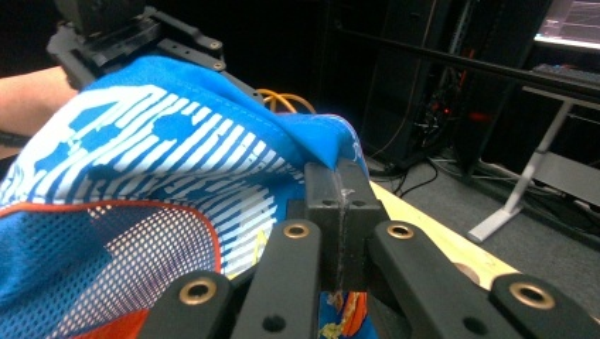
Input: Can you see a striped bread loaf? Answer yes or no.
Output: no
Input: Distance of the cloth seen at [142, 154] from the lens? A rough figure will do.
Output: 109 millimetres
